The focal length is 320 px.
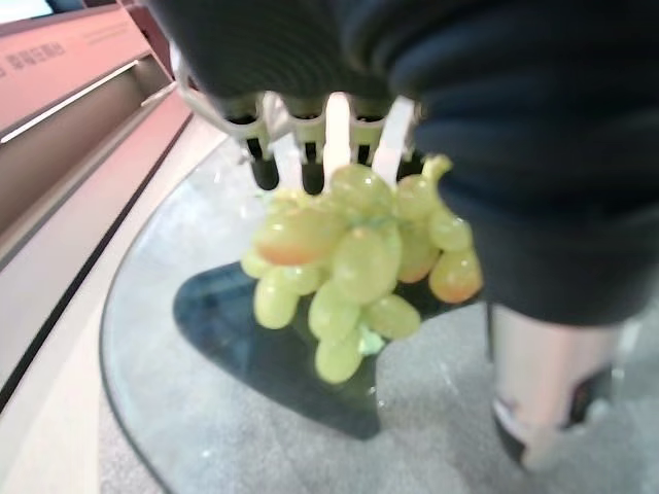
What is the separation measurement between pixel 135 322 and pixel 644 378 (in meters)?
0.252

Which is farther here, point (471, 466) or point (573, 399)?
point (471, 466)

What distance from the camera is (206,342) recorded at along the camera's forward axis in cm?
17.4

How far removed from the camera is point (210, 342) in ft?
0.570

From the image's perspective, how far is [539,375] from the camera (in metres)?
0.063

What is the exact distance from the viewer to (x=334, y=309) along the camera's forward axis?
0.121m

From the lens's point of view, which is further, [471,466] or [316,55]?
[471,466]

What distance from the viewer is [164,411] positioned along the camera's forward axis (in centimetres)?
13.9

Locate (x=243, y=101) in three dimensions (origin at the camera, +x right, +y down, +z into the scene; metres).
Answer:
(-0.022, -0.038, 0.076)

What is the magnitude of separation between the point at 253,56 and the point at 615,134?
0.190ft

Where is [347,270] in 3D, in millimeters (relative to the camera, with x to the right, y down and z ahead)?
(3, 2, 115)

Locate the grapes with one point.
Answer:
(355, 258)

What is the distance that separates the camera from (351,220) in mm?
122

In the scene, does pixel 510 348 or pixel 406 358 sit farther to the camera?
pixel 406 358

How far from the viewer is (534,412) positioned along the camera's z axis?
0.070 metres

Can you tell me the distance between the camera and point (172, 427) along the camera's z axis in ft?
0.434

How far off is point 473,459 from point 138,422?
13.3 cm

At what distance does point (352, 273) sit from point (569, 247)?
73 mm
